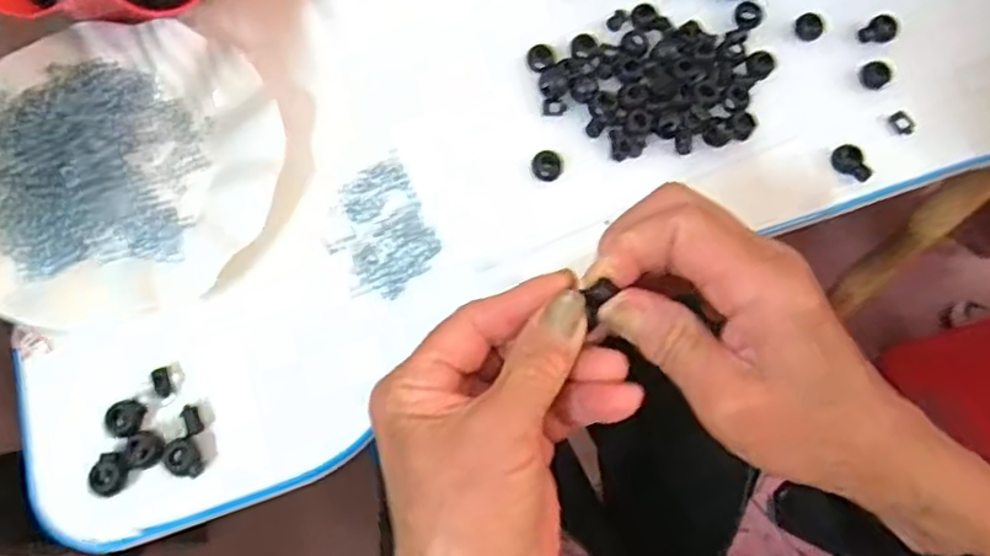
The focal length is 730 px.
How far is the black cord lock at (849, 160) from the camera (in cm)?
42.7
